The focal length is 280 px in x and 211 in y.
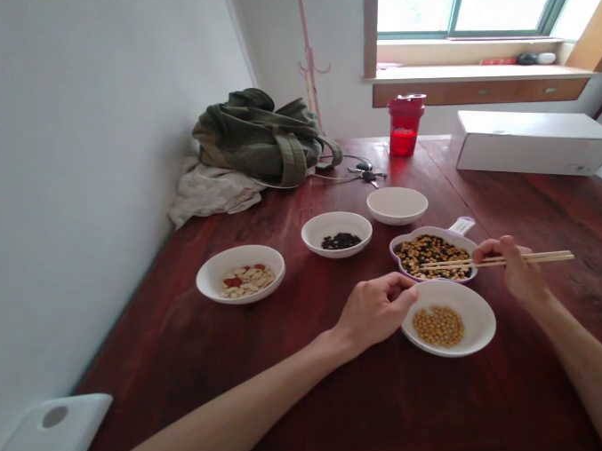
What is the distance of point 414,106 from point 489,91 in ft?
5.305

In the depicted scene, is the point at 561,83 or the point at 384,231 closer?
the point at 384,231

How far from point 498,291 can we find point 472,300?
0.298 feet

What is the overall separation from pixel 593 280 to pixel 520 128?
0.483 metres

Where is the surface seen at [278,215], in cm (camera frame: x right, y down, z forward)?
(-4.4, -2.8, 61.5)

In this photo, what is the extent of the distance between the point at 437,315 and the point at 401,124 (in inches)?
24.59

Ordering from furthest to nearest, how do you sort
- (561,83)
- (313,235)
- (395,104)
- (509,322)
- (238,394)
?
1. (561,83)
2. (395,104)
3. (313,235)
4. (509,322)
5. (238,394)

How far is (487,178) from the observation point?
0.625m

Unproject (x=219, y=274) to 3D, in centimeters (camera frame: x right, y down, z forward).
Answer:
(-12.0, 9.9, 47.7)

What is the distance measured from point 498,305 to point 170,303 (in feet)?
1.621

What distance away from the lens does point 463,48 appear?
170.4 centimetres

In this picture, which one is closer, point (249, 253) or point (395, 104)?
point (249, 253)

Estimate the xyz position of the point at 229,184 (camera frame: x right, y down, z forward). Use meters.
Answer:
(-0.144, -0.115, 0.635)

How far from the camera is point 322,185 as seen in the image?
2.295ft

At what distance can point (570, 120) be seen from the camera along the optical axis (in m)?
0.574

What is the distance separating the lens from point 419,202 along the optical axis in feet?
1.655

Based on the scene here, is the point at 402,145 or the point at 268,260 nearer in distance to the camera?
the point at 268,260

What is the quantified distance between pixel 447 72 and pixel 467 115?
1.407 metres

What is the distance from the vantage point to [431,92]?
66.80 inches

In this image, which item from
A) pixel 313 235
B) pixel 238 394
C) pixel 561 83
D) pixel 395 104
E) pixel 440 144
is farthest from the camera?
pixel 561 83

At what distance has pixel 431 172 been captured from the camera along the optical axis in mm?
681

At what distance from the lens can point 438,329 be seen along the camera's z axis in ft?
1.151

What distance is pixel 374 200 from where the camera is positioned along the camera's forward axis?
0.527m
